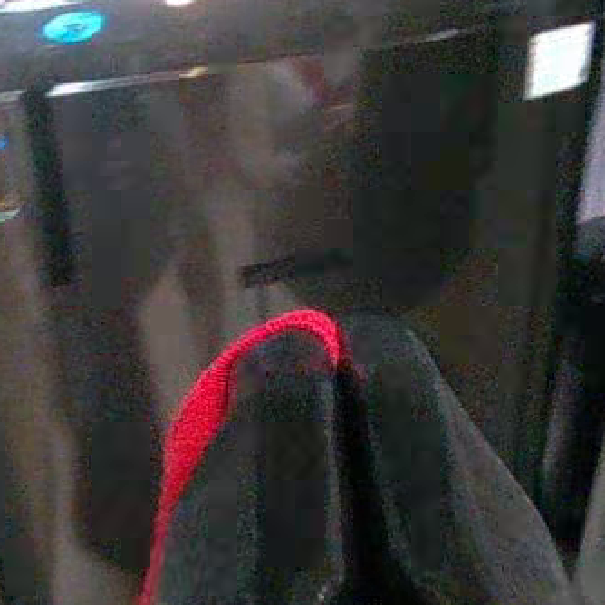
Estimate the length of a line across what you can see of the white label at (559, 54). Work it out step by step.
Actual size ≈ 4.9 cm
Edges: (559, 28), (559, 91)
Size in the image = 91 - 28 = 63 px
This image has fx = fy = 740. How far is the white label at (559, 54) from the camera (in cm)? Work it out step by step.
Distance = focal length * actual size / size in the image = 740 * 4.9 / 63 = 57.6 cm
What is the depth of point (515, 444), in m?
0.760
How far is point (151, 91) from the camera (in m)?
0.428
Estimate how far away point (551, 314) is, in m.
0.715
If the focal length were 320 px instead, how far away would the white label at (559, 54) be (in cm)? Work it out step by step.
Distance = focal length * actual size / size in the image = 320 * 4.9 / 63 = 24.9 cm
